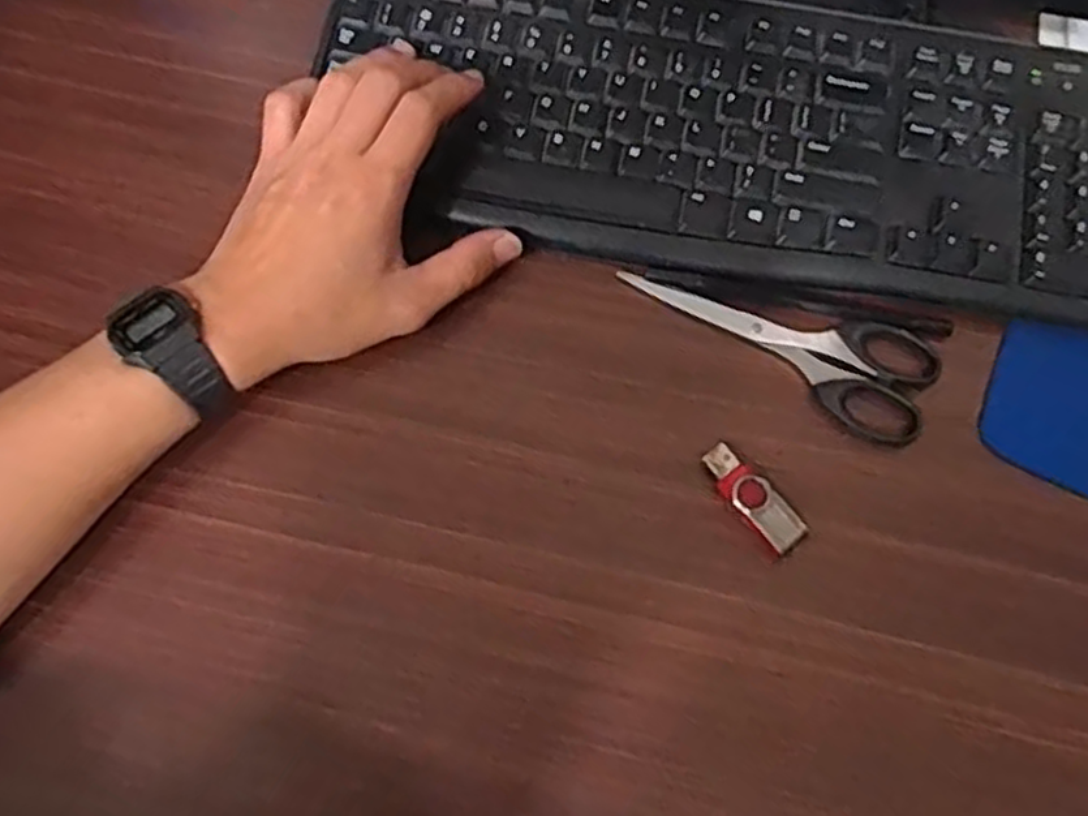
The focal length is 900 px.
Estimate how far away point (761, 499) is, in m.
0.386
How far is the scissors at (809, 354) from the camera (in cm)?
42.5
